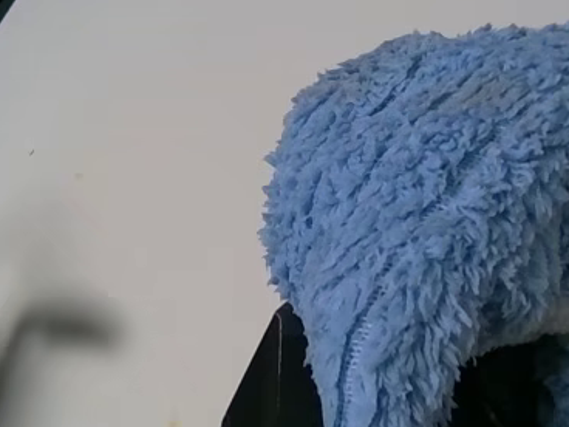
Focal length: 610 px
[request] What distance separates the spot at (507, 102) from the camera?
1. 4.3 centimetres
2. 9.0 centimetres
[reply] 2
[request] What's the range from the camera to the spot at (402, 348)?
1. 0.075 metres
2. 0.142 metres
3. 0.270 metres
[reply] 1
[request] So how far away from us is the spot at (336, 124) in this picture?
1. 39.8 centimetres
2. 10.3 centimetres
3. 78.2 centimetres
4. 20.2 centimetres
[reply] 2
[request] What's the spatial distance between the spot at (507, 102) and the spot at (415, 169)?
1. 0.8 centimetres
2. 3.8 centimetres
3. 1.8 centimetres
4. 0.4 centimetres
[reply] 3
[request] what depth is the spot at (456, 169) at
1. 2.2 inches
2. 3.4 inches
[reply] 2
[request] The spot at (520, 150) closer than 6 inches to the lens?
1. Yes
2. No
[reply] 1
